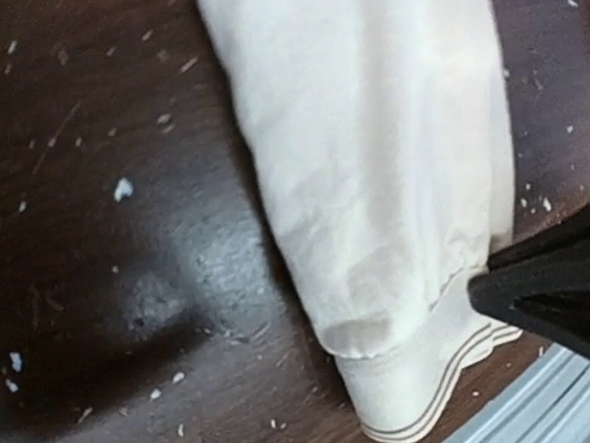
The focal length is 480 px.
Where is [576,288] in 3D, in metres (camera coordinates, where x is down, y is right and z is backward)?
(0.020, 0.086, -0.126)

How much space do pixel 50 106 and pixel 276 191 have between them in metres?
0.058

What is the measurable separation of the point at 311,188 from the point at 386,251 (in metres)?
0.025

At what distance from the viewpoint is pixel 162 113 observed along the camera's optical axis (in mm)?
109

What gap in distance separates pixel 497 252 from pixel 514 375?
10.7cm

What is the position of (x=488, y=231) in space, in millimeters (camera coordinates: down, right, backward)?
(3, 65, -150)

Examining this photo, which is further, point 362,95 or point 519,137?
point 519,137

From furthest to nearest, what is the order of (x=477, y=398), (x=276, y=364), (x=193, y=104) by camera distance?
(x=477, y=398) > (x=276, y=364) > (x=193, y=104)

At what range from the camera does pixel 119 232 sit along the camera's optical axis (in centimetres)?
10.9

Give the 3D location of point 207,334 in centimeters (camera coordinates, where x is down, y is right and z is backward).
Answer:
(3.1, -2.4, -12.6)

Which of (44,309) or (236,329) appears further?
(236,329)

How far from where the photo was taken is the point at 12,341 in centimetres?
9.9

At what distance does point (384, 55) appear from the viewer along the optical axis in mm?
114

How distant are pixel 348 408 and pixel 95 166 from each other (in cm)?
11.8

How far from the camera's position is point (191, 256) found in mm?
120

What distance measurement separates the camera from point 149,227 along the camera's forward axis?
113 millimetres

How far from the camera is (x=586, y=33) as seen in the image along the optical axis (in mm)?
204

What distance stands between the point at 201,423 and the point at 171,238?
5.7cm

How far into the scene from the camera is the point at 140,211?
111 millimetres

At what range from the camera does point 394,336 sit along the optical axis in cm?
12.4

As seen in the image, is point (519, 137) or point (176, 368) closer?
point (176, 368)

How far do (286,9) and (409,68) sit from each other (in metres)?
0.035

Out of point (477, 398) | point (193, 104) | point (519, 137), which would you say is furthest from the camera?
point (477, 398)
